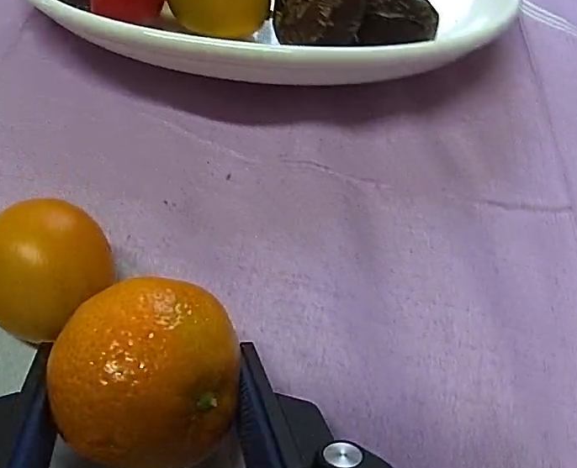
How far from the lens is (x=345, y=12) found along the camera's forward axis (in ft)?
0.525

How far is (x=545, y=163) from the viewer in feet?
0.611

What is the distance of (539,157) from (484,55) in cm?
6.1

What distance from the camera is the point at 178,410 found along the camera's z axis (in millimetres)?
90

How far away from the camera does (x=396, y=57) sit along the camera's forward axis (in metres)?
0.156

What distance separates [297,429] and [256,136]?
0.110 meters

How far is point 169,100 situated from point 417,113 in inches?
3.70

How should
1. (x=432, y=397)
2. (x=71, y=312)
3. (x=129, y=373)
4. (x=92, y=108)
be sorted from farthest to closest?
1. (x=92, y=108)
2. (x=432, y=397)
3. (x=71, y=312)
4. (x=129, y=373)

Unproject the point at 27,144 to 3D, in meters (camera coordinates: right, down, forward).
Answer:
(-0.090, -0.032, 0.163)

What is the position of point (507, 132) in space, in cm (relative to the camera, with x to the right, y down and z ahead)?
(9.0, -3.9, 19.3)

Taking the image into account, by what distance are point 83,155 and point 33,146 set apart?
0.020 m

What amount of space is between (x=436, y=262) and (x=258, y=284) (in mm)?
56

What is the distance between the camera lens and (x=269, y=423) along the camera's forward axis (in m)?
0.089

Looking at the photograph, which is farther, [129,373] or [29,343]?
[29,343]

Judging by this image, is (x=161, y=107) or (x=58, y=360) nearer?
(x=58, y=360)

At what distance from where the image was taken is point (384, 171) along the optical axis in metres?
0.173

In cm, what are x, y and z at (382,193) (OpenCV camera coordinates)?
(3.1, -1.3, 16.8)

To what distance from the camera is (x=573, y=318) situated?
0.150 meters

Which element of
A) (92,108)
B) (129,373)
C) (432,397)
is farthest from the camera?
(92,108)

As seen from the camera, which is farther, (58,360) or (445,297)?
(445,297)

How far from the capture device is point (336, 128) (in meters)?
0.182

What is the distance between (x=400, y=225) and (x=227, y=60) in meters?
0.074

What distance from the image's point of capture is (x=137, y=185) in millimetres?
159
